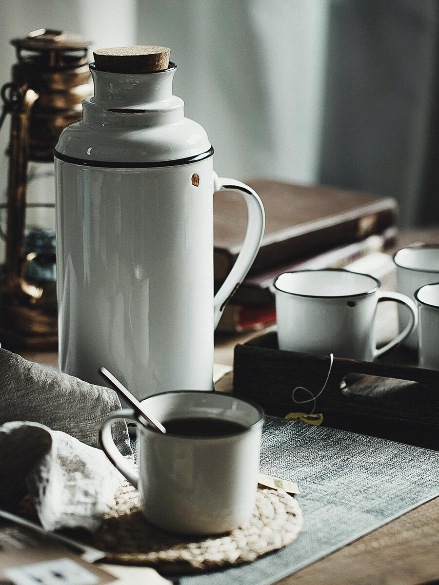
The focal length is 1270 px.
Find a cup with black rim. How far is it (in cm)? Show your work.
Pixel: (194, 460)
Opposite edges: (146, 398), (242, 523)
Size in pixels = √((242 - 146)² + (523 - 398)²) = 158 px
Real size ≈ 10.5 cm
Depth = focal length × real size / size in pixels = 1270 × 10.5 / 158 = 84.4 cm
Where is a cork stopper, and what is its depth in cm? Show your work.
Pixel: (132, 59)
Opposite edges: (94, 60), (169, 58)
Size in pixels = √((169 - 94)² + (60 - 58)²) = 75 px
Real size ≈ 5.6 cm
Depth = focal length × real size / size in pixels = 1270 × 5.6 / 75 = 94.8 cm
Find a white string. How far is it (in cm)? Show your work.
Pixel: (309, 392)
Opposite edges: (301, 403), (333, 354)
Size in pixels = √((333 - 301)² + (403 - 354)²) = 59 px
Real size ≈ 5.0 cm
Depth = focal length × real size / size in pixels = 1270 × 5.0 / 59 = 107.6 cm
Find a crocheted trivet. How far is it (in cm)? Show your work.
Pixel: (192, 550)
Opposite edges: (95, 540), (301, 527)
Size in pixels = √((301 - 95)² + (540 - 527)²) = 206 px
Real size ≈ 13.8 cm
Depth = focal length × real size / size in pixels = 1270 × 13.8 / 206 = 85.1 cm
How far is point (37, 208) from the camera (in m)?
1.415
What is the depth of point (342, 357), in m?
1.076
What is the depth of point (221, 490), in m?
0.840
